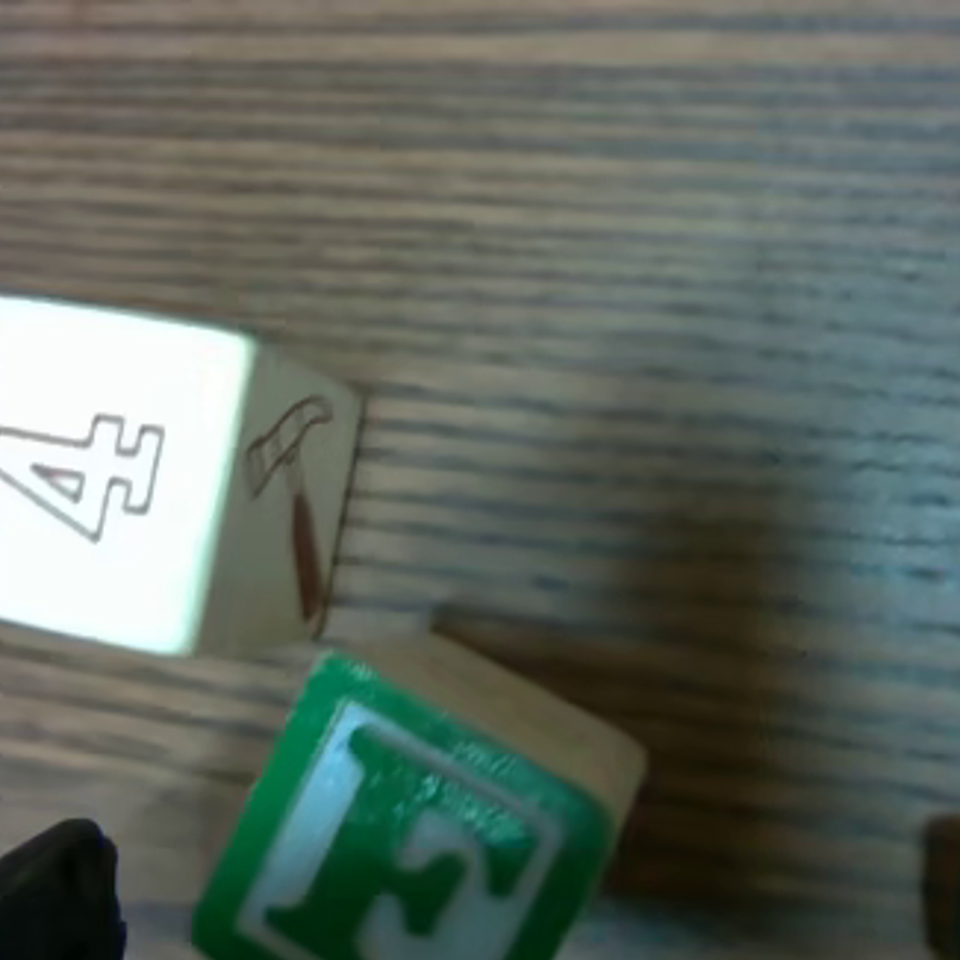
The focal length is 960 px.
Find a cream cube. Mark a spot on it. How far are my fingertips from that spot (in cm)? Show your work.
Where the fingertips would meet: at (557, 876), depth ~ 9.5 cm
Cream cube: at (151, 446), depth ~ 8.8 cm
Forward = object depth - fingertip depth = 8.8 - 9.5 = -0.7 cm
Right of the fingertips ~ -3.8 cm
Down from the fingertips ~ -4.2 cm
Distance = sqrt(forward**2 + right**2 + down**2) = sqrt((-0.7)**2 + (-3.8)**2 + (-4.2)**2) = 5.7 cm
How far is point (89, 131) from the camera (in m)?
0.127
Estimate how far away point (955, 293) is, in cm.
10.7
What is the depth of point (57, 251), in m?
0.126
